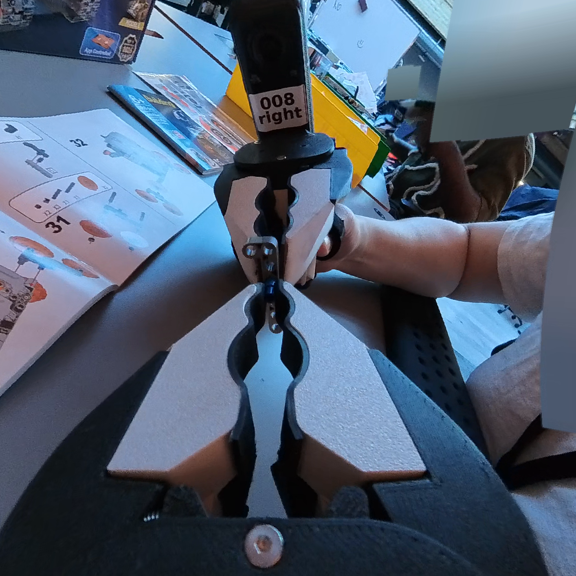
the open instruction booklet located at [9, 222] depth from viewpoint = 15.3 centimeters
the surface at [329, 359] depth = 9.1 centimeters
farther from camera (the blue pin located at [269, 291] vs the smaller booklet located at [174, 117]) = the smaller booklet
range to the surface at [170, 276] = 21.6 centimeters
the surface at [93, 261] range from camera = 18.1 centimeters
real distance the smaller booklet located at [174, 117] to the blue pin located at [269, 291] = 34.8 centimeters
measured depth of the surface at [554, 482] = 24.3 centimeters
